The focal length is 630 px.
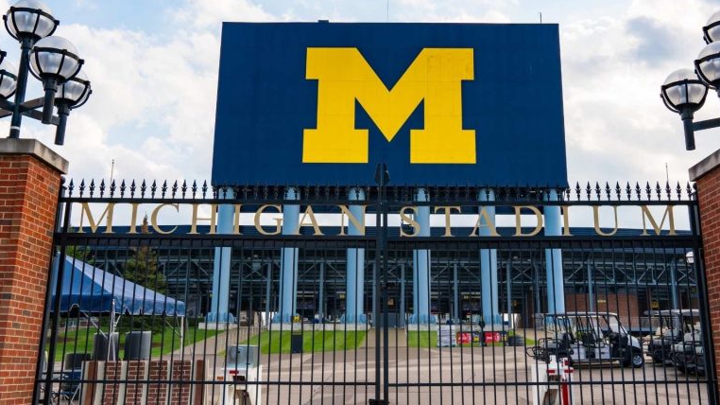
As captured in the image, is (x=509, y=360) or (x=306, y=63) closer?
(x=509, y=360)

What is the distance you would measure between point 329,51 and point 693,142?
2474 cm

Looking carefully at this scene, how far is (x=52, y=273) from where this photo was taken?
795 cm

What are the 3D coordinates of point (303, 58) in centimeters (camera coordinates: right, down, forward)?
(-272, -703, 3083)

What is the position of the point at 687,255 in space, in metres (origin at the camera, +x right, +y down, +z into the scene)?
(4.01, 0.64, 7.47)

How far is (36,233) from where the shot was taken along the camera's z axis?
293 inches

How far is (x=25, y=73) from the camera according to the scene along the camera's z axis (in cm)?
784

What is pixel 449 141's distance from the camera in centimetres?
2937

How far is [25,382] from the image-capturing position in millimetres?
7196

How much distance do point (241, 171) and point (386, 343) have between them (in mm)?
23617

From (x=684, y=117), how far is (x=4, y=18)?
853 cm

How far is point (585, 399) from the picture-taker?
14.0 m

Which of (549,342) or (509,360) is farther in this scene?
(509,360)

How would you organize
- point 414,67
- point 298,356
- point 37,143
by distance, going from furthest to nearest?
point 414,67 → point 298,356 → point 37,143

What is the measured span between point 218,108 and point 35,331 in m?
24.3

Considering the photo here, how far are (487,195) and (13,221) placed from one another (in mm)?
26653

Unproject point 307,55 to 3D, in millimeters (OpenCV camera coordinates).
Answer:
(-2535, -7182, 30874)

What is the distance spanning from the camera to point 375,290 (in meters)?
7.37

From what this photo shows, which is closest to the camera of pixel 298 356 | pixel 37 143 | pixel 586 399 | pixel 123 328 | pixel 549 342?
pixel 37 143

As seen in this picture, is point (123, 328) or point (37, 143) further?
point (123, 328)

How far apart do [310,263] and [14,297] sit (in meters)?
41.3

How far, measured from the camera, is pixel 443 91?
30.0 m

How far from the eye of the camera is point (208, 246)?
25.6 ft
